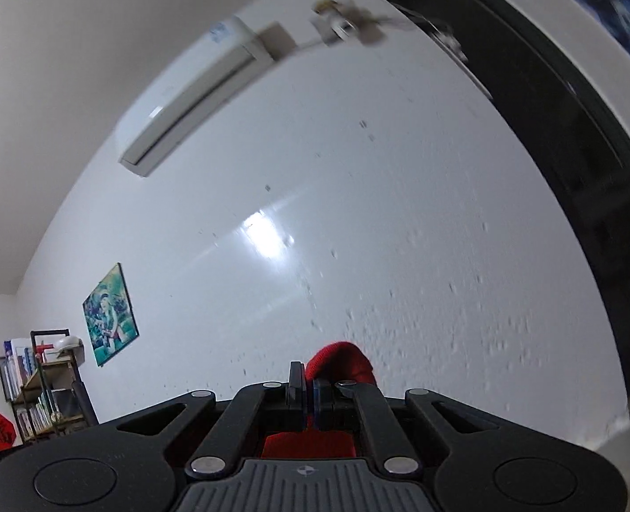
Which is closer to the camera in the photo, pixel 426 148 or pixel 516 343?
pixel 516 343

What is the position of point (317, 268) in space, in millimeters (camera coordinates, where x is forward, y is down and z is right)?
(1040, 38, 7)

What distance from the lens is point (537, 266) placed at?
77.4 centimetres

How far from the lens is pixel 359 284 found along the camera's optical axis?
0.981 metres

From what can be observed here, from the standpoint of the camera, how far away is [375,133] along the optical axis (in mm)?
1014

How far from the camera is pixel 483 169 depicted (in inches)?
34.09

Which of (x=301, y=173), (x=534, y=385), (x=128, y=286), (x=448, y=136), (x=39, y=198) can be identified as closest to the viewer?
(x=534, y=385)

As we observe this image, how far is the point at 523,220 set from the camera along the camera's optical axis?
2.638ft

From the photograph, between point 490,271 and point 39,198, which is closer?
point 490,271

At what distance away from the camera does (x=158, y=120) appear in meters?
1.257

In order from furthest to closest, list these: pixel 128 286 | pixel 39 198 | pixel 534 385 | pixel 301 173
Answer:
1. pixel 39 198
2. pixel 128 286
3. pixel 301 173
4. pixel 534 385

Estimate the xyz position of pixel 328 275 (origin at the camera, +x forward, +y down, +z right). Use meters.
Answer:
(1.022, 0.061, 0.041)

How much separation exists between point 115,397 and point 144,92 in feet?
5.283

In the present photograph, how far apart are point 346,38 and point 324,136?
18.21 inches

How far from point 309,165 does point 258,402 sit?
3.521ft

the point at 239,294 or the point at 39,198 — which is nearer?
the point at 239,294

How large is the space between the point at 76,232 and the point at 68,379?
992 millimetres

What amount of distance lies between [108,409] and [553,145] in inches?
96.77

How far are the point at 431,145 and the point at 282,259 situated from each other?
60.8 centimetres

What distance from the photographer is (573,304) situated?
0.714 metres

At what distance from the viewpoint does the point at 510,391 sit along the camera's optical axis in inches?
29.89

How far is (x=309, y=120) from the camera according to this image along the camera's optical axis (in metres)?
1.120

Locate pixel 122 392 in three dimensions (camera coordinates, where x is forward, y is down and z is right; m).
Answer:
(1.414, 0.702, -1.023)
